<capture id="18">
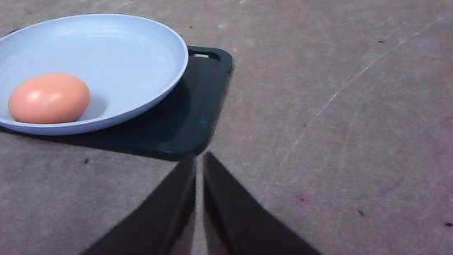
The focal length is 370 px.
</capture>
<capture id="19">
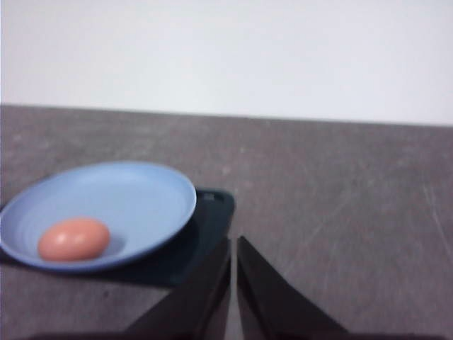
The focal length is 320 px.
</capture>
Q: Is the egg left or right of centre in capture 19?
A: left
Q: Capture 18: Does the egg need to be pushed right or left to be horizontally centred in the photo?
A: right
